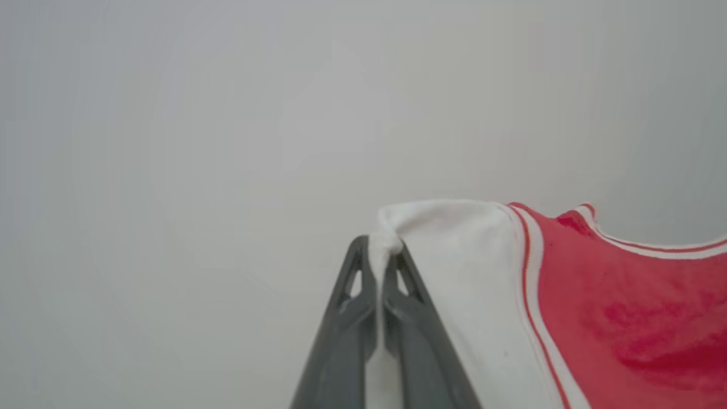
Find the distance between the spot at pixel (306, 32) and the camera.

34.8 centimeters

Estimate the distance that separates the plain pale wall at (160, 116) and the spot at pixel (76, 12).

10.9 centimeters

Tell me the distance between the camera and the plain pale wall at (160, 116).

33.3 centimeters

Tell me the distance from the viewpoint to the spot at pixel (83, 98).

31.7 centimeters

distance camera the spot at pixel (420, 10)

36.0 centimeters

